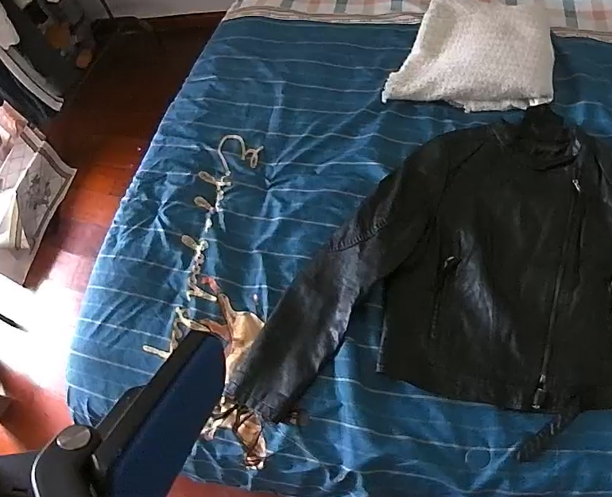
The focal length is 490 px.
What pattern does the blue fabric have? It has thin, pale stripes running across it.
how much deeper in the frame is the point at (147,128) than the blue striped bed cover @ (292,175)
Reply in plain English. 69.2 cm behind.
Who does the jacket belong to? The photo can't tell me who owns the jacket.
Find the depth of the black leather jacket @ (522,262). Reply in plain English. Somewhere near 88.8 cm.
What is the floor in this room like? It is a shiny, reddish-brown floor that looks like wood.
